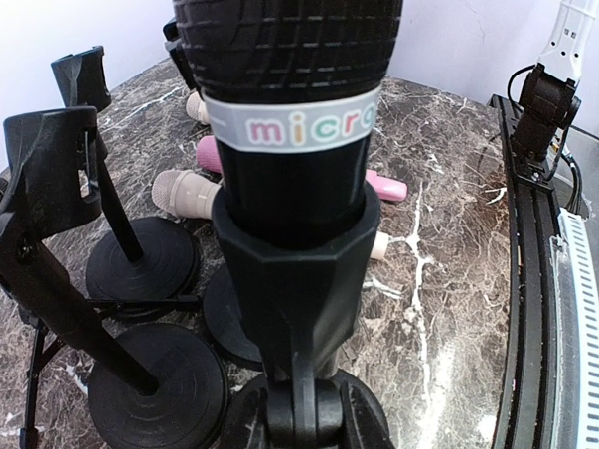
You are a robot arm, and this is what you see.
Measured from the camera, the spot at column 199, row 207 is 0.314 meters away.
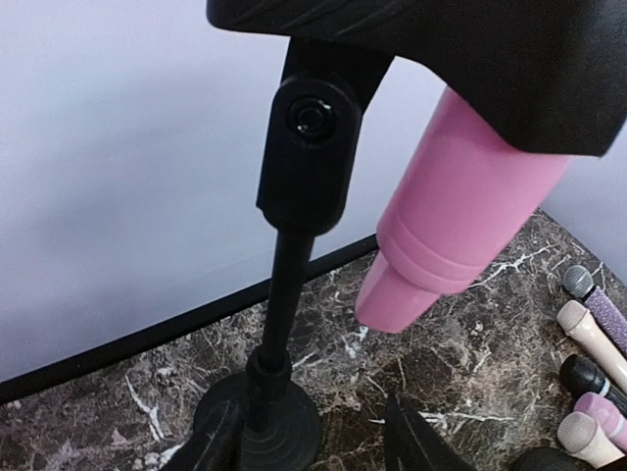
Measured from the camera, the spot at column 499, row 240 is 0.070 meters away.
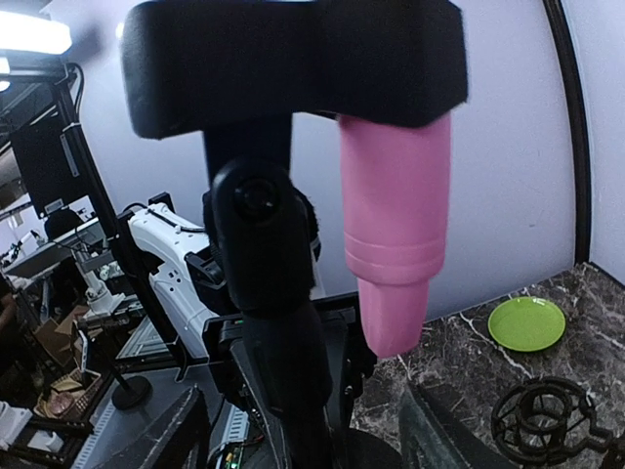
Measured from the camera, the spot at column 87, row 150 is 0.578 meters away.
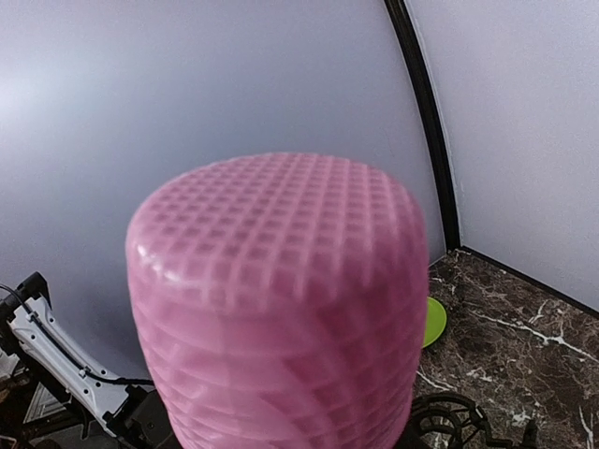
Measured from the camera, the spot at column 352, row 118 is 0.598 meters away.
